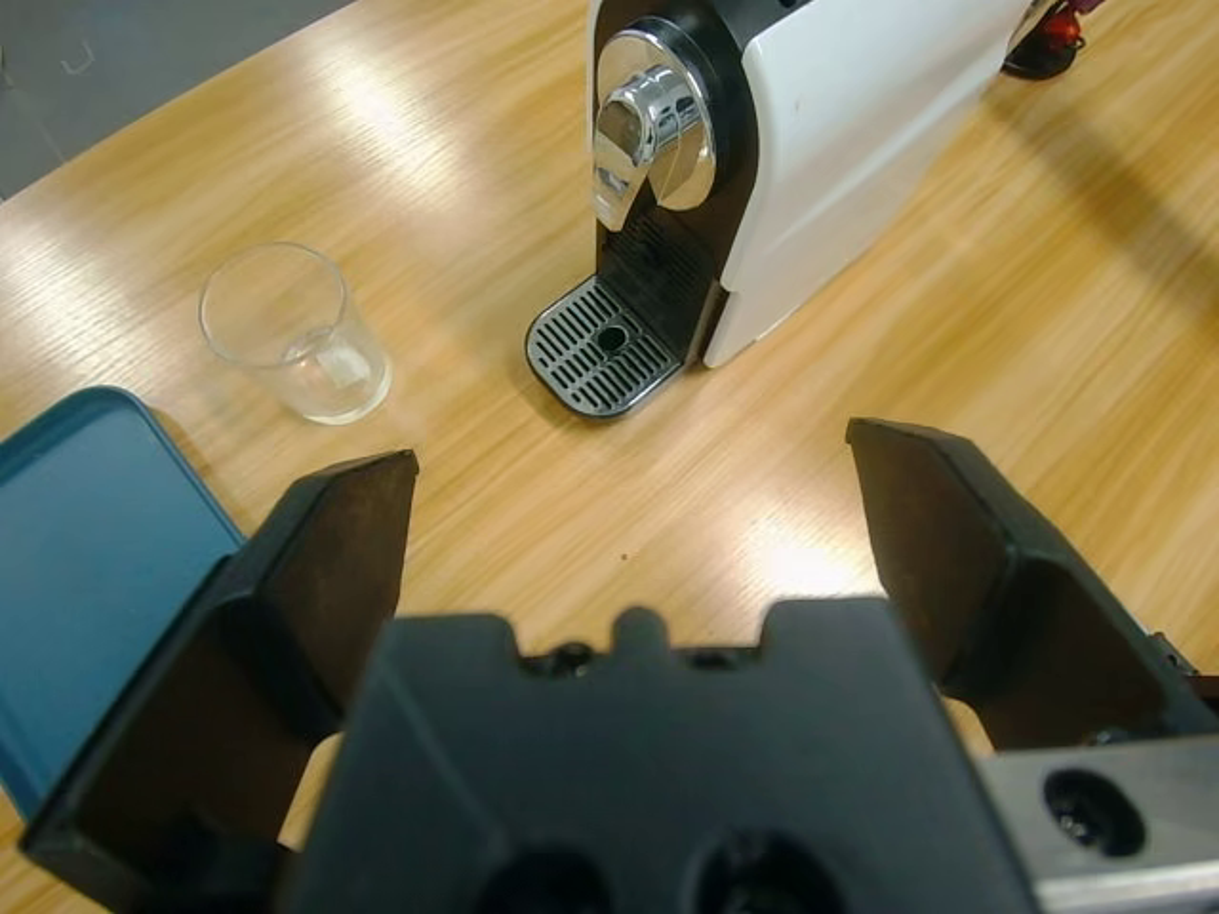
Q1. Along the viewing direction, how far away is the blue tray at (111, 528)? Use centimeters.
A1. 33 cm.

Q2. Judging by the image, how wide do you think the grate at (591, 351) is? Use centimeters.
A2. 9 cm.

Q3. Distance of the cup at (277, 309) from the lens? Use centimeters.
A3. 33 cm.

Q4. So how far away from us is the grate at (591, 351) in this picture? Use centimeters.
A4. 35 cm.

